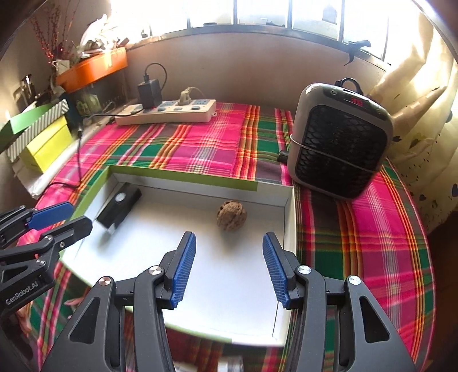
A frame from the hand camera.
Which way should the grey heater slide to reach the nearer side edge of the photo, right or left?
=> right
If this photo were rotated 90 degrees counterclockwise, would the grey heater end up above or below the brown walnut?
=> above
